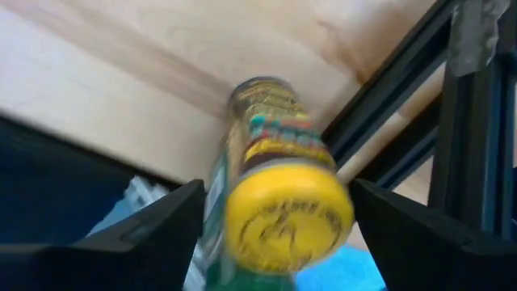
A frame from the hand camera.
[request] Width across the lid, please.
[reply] 1.7 inches
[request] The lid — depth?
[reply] 3.3 inches
